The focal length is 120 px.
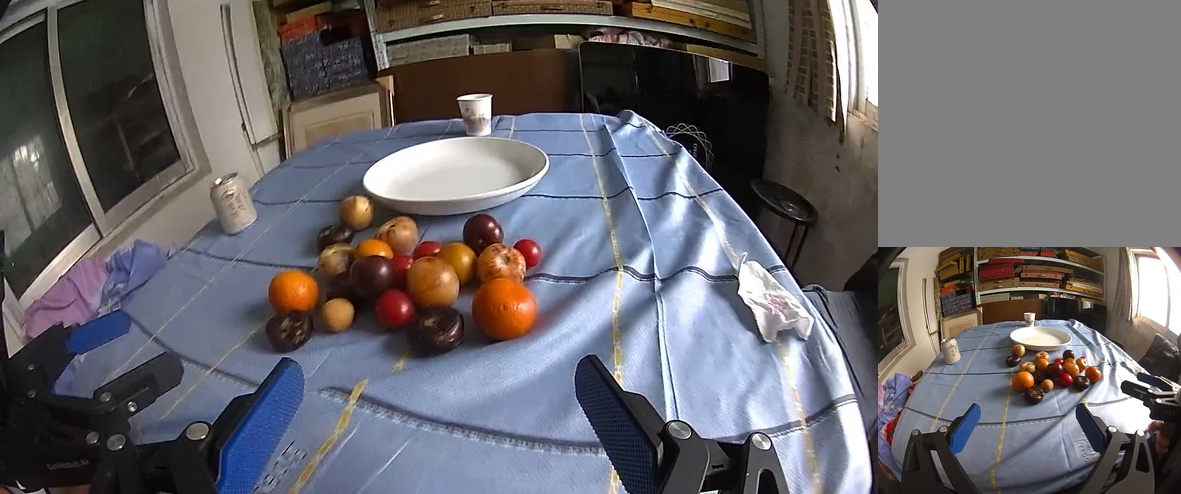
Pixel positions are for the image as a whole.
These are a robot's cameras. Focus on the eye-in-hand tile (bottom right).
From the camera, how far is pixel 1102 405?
0.674 feet

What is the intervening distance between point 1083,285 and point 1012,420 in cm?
181.8

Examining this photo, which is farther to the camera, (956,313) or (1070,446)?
(956,313)

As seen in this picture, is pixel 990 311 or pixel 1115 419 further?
pixel 990 311

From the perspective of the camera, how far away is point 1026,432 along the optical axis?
0.167 metres

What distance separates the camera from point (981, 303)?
4.167 feet

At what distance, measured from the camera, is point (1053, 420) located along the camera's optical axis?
0.184 metres

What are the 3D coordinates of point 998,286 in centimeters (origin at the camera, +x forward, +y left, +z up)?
(114.9, 37.2, 107.0)

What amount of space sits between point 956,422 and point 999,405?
15.6 centimetres

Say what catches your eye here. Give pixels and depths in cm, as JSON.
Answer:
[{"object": "drink can", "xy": [950, 351], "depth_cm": 33.7}, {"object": "paper cup", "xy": [1029, 319], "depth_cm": 66.6}, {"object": "empty white plate", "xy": [1040, 339], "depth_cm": 51.8}]

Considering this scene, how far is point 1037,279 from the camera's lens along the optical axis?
3.828 feet

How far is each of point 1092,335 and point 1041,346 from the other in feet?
1.374

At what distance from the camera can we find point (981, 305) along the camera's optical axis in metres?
1.263

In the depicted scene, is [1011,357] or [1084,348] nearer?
[1011,357]

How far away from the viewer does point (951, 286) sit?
3.444 ft

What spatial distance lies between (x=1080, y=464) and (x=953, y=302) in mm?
1937

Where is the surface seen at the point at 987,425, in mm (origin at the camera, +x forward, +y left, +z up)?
(182, 72, -93)

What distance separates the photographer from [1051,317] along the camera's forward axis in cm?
137.1
